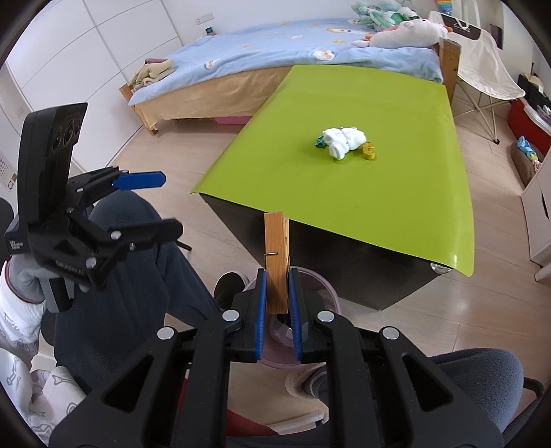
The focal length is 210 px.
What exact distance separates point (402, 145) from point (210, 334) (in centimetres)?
37.4

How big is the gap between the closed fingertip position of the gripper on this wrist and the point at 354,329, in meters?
0.07

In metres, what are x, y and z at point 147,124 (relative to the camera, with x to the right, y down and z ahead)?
(-1.016, -0.783, 1.328)

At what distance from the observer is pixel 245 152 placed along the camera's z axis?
1.207ft

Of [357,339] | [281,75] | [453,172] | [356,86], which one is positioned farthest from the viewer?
[281,75]

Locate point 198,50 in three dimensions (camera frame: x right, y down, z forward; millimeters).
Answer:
(-581, -1311, 1131)

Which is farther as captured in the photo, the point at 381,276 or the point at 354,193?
the point at 381,276

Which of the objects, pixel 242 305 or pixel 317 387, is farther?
pixel 317 387

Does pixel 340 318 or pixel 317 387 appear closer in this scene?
pixel 340 318

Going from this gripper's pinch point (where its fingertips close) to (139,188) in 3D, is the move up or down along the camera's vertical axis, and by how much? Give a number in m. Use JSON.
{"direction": "up", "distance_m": 0.075}

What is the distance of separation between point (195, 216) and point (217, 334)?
0.85 meters

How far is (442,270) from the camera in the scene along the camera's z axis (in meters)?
0.19

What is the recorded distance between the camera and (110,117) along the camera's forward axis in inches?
52.14

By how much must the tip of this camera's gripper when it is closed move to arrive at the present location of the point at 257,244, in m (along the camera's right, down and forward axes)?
(-0.039, 0.008, 0.321)

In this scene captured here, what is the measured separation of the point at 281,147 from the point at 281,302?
295mm

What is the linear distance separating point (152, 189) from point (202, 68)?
71.5cm

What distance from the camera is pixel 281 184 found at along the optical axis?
0.31m

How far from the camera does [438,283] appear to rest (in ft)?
1.60

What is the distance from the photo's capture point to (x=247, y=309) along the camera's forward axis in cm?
8.7

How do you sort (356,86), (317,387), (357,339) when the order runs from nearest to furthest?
(357,339) < (317,387) < (356,86)

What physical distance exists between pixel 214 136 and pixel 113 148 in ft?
4.08

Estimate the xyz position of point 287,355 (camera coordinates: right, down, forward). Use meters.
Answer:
(0.028, 0.313, 0.434)

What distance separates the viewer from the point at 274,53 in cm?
61.5

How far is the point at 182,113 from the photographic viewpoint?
107.5cm

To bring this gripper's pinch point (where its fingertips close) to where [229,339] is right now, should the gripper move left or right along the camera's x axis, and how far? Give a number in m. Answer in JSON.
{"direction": "left", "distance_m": 0.018}

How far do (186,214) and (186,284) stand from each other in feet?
2.00

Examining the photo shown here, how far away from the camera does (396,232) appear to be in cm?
22.8
